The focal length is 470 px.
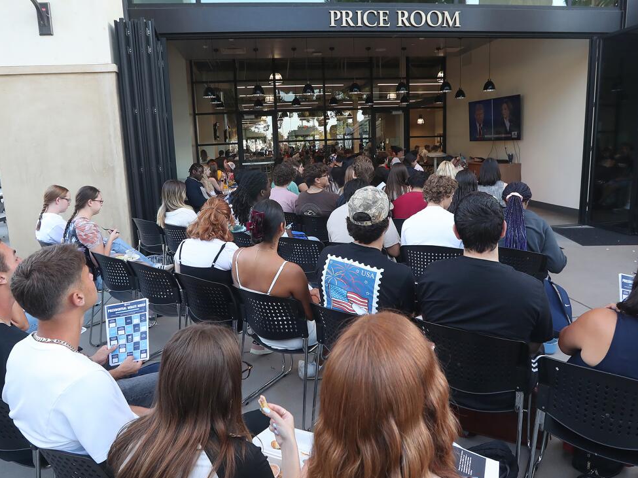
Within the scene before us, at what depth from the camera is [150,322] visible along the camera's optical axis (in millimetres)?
4370

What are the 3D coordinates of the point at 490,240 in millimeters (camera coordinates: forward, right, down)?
(2200, 794, 6)

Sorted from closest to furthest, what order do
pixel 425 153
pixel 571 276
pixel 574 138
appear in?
pixel 571 276, pixel 574 138, pixel 425 153

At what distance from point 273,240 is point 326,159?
10674mm

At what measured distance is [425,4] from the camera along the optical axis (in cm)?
689

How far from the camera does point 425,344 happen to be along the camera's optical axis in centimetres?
103

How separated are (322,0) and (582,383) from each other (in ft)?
21.3

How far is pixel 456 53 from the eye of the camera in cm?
1320

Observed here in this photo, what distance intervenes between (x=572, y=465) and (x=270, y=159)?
39.6ft

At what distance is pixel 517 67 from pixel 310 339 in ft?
32.4

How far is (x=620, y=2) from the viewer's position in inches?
289

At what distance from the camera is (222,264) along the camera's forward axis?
3.29 metres

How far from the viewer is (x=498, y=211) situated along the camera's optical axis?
7.45 ft

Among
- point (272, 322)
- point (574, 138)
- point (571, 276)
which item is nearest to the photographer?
point (272, 322)

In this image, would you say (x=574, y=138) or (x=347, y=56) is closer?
(x=574, y=138)

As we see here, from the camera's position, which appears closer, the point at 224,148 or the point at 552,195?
the point at 552,195

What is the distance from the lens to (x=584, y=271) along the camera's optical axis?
5.62 meters

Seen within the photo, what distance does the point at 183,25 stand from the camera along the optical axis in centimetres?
654

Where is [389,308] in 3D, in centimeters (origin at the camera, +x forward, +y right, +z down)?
(237, 35, 35)

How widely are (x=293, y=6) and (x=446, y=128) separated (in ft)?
29.2

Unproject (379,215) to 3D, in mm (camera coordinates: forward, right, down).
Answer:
(2554, 324, -127)

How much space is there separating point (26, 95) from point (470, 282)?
6.15m
